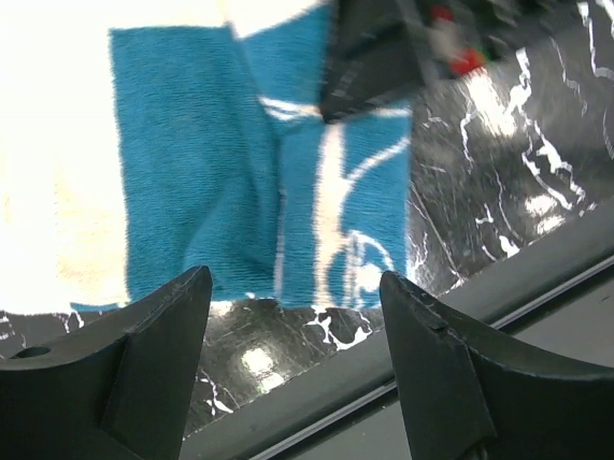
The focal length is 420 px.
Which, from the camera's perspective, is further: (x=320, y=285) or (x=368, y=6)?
(x=320, y=285)

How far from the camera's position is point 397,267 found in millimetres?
192

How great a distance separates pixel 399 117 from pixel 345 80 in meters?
0.030

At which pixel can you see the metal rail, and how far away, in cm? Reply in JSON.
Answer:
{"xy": [520, 311], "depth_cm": 25.3}

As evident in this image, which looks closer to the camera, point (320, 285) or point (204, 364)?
point (320, 285)

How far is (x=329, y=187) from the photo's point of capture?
18.2cm

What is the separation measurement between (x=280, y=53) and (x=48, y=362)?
14.8 centimetres

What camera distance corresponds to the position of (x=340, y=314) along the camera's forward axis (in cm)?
24.4

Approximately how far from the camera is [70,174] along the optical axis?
205 mm

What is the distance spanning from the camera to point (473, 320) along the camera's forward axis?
0.329 feet

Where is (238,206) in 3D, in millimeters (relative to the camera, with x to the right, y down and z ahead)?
(-34, -11, 207)

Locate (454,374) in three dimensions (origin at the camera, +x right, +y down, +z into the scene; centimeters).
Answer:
(3.0, 2.9, 8.5)

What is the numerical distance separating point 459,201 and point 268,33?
0.140 meters

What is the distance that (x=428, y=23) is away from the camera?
11.8cm

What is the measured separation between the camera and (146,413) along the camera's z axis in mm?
90

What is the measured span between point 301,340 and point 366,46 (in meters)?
0.162

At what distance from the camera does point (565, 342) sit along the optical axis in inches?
9.90

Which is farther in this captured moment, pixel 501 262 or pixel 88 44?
pixel 501 262
